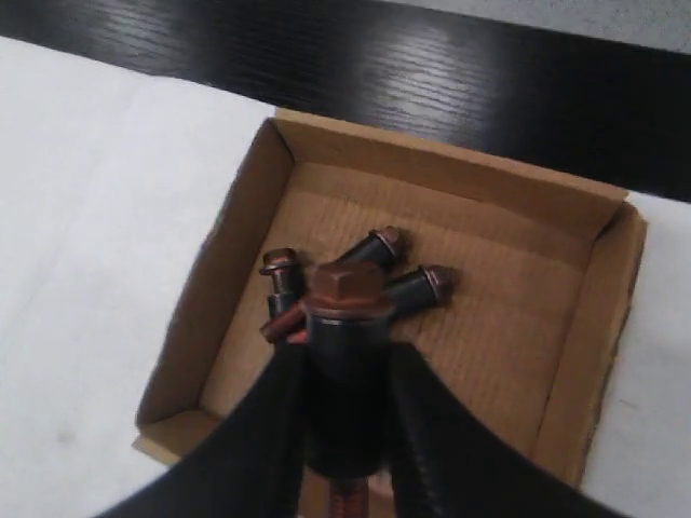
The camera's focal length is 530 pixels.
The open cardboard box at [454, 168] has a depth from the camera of 0.228 m.
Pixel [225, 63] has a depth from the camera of 0.309 m.
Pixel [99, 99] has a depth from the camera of 0.321 m.
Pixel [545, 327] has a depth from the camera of 0.232 m.
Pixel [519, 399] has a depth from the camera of 0.227 m.
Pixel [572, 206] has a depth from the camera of 0.213 m.
